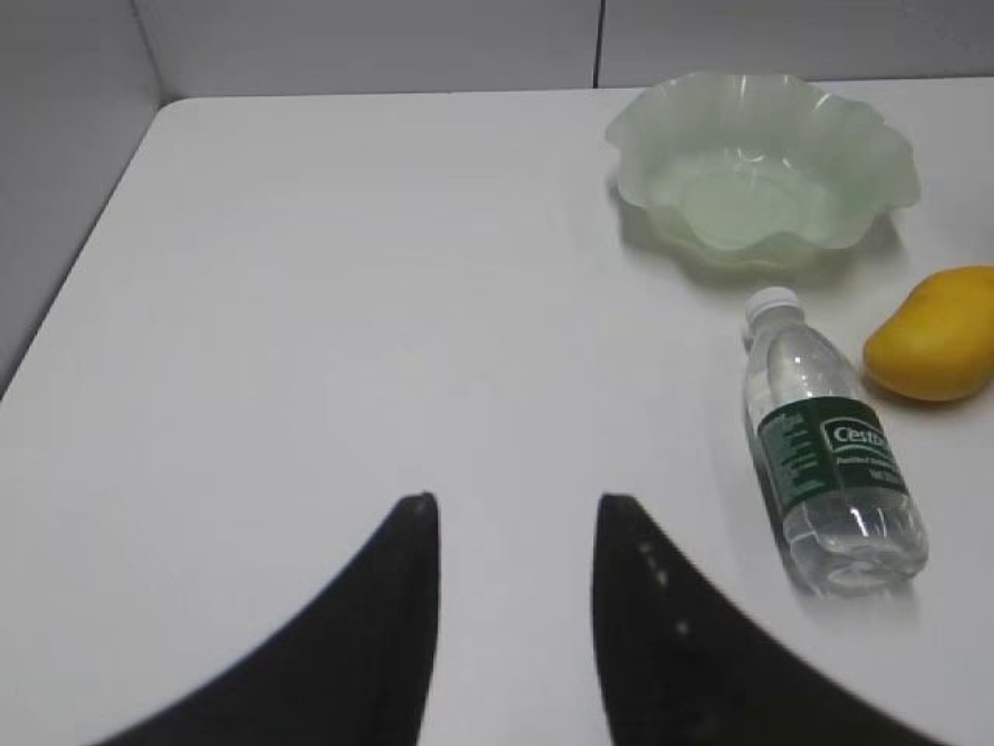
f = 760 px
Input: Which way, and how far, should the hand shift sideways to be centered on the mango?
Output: 230 mm to the right.
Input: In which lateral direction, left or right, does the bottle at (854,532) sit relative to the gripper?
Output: Right.
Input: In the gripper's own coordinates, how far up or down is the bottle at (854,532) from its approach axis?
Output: 121 mm down.
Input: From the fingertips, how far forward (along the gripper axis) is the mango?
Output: 290 mm.
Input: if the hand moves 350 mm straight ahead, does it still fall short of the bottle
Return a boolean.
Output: False
